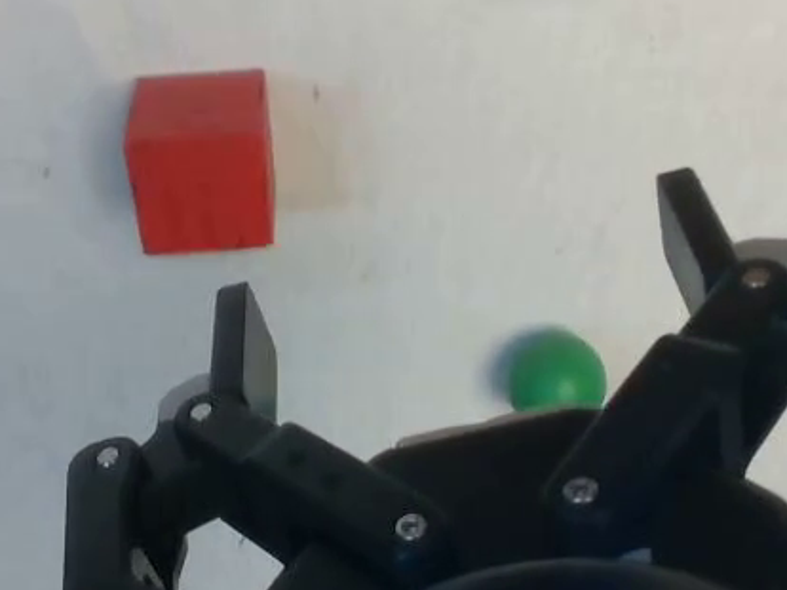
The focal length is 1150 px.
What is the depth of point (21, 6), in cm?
42.3
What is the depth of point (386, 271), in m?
0.50
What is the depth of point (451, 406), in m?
0.55
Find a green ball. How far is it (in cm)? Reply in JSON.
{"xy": [550, 370], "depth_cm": 49.4}
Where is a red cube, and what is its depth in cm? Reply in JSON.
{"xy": [200, 157], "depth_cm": 40.6}
